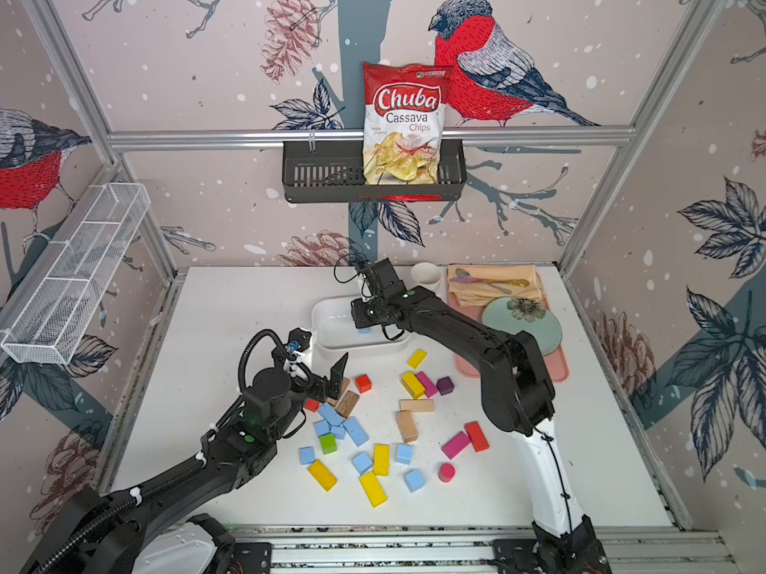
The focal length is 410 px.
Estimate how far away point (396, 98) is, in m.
0.838
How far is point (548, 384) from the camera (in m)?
0.614
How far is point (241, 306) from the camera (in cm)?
114.9
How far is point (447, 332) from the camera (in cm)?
68.3
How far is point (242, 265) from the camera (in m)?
1.249
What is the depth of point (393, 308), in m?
0.756
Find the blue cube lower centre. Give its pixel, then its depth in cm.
(361, 461), 85.5 cm
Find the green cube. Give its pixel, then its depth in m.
(328, 442), 0.879 m
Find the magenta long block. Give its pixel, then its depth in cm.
(454, 445), 88.2 cm
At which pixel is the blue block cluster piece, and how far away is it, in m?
(332, 416), 0.924 m
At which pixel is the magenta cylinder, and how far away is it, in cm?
(447, 471), 83.2 cm
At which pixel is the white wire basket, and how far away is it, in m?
(109, 214), 0.914 m
